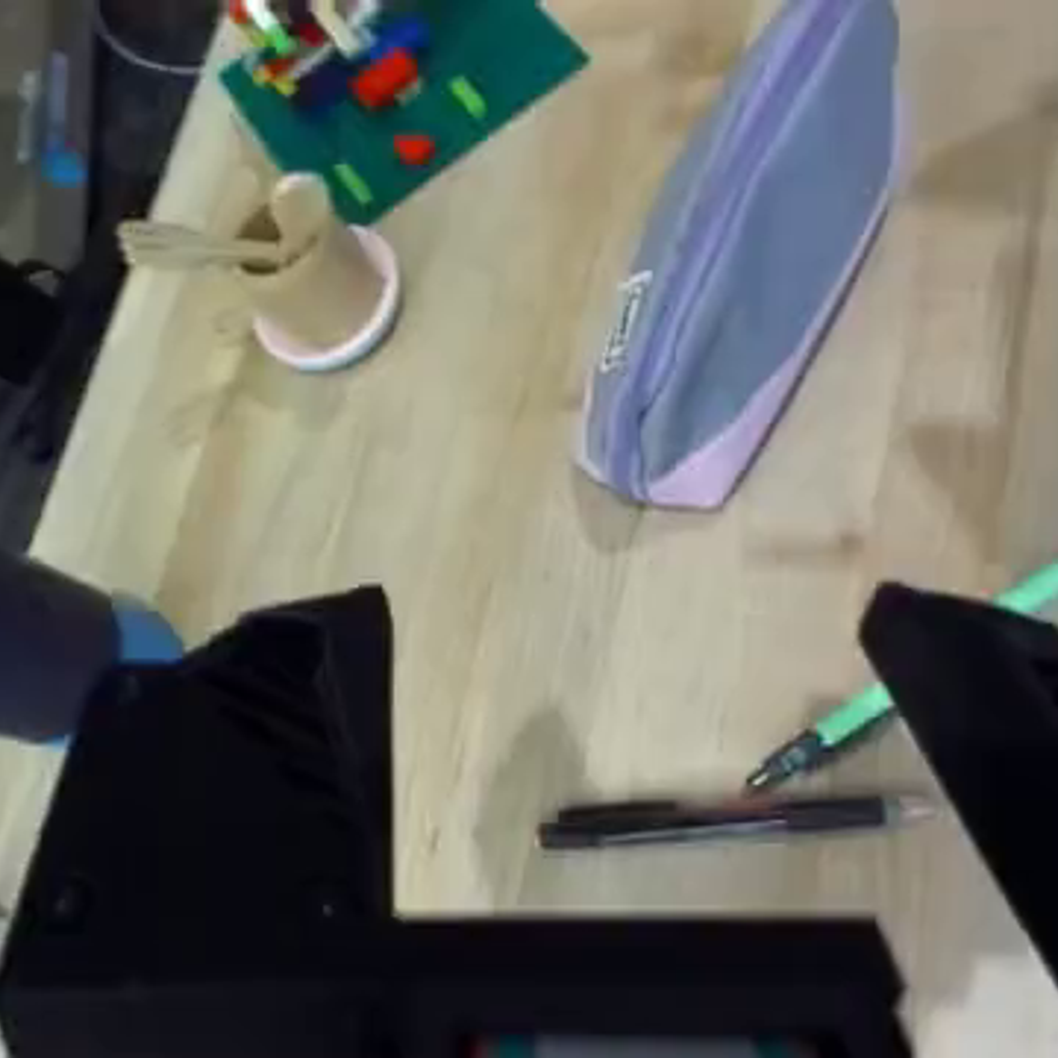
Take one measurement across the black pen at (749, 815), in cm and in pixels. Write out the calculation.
True size: about 14.3 cm
Edges: (538, 829), (928, 805)
Size in the image = sqrt((928 - 538)^2 + (829 - 805)^2) = 391 px
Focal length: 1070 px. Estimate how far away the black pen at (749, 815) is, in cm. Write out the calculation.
Distance from the camera = focal length * true size / size in the image = 1070 * 14.3 / 391 = 39.1 cm
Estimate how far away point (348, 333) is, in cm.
52.3
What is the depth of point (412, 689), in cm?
47.3
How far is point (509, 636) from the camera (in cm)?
46.6
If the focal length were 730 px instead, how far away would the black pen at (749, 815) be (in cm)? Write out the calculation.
Distance from the camera = focal length * true size / size in the image = 730 * 14.3 / 391 = 26.7 cm
